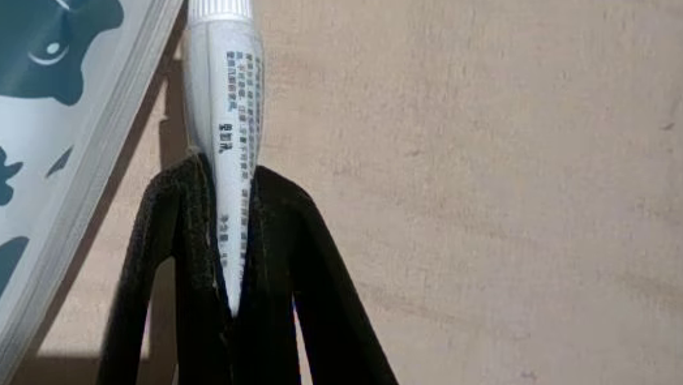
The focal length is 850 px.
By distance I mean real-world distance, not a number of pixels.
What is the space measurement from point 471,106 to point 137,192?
0.229ft

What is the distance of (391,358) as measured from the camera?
0.521 feet

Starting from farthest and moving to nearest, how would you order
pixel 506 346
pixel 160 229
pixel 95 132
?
pixel 506 346 → pixel 95 132 → pixel 160 229

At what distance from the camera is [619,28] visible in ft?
0.65

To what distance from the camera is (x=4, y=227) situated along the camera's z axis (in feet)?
0.43

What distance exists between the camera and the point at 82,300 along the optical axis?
5.67 inches

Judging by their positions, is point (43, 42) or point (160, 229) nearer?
point (160, 229)

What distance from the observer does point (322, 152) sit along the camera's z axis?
0.548ft

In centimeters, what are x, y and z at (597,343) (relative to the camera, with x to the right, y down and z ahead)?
(4.6, 2.8, 17.3)

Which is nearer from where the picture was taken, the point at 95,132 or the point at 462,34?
the point at 95,132

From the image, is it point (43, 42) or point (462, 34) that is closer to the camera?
point (43, 42)

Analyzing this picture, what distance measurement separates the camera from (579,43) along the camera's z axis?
0.19 metres

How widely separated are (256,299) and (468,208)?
7.7 centimetres

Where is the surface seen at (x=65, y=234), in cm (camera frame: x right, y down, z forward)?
(-4.6, 0.7, 13.6)

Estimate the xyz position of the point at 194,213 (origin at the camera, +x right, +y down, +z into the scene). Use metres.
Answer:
(-0.020, 0.003, 0.114)

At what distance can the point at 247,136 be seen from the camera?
121 millimetres

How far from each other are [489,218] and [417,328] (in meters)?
0.03

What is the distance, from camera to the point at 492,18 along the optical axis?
0.619ft

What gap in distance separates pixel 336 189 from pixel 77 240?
51mm

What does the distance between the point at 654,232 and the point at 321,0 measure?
0.264 feet

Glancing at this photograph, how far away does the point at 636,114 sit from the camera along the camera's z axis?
0.19 metres

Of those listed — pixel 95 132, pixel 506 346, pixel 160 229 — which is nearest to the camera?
pixel 160 229
